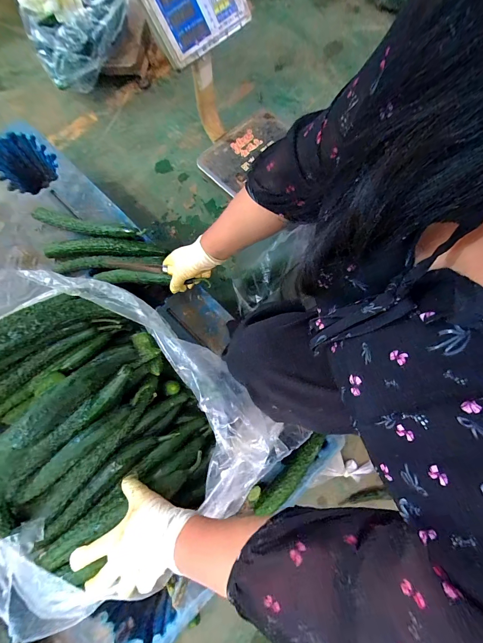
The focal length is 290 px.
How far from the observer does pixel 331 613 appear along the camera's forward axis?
22.9cm

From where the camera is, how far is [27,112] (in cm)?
105.6

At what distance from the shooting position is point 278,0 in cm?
113.9

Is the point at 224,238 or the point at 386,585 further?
the point at 224,238

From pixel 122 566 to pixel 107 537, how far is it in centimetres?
4.1

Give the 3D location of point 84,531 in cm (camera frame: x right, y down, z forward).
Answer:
(-22.5, 30.2, 41.4)

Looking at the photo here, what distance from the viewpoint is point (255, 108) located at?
1.081m

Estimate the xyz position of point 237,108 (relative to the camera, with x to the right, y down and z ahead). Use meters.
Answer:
(-0.015, -0.762, 1.030)

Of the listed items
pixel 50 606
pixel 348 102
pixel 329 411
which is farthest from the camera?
pixel 50 606

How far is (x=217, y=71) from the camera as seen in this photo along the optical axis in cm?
84.3

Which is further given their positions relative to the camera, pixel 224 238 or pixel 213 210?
pixel 213 210

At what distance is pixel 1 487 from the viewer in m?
0.390

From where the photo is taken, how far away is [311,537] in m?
0.262

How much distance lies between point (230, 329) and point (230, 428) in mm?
245

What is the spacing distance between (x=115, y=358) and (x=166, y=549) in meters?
0.258

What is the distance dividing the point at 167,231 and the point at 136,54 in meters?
0.644

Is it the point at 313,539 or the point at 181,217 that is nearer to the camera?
the point at 313,539

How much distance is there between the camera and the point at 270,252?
24.83 inches

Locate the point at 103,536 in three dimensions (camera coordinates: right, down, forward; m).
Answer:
(-0.189, 0.295, 0.395)

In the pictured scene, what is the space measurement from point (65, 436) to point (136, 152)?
0.938m

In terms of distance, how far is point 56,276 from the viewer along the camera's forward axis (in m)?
0.459

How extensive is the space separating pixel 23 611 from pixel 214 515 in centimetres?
29.0

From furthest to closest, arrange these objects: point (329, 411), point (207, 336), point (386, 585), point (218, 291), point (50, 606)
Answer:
point (218, 291) > point (207, 336) > point (50, 606) > point (329, 411) > point (386, 585)
